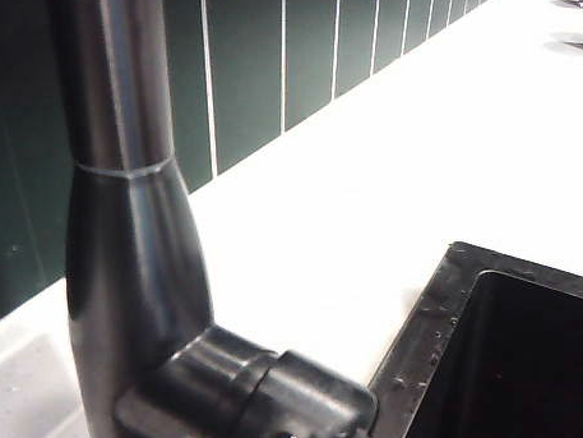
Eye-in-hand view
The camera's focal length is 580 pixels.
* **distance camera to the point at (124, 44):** 12.9 centimetres
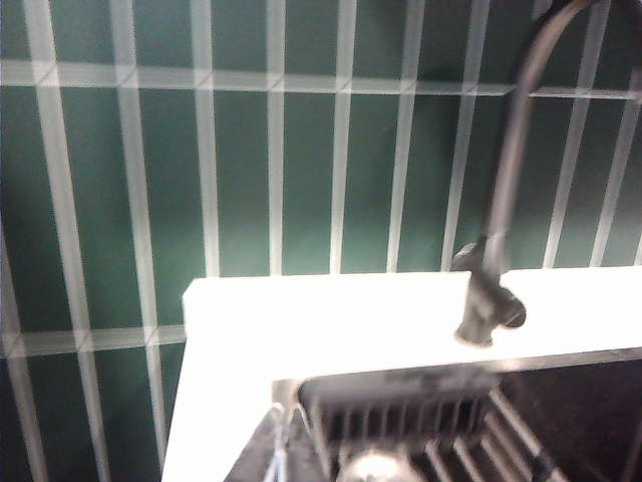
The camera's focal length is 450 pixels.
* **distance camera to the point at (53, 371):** 55.8 centimetres
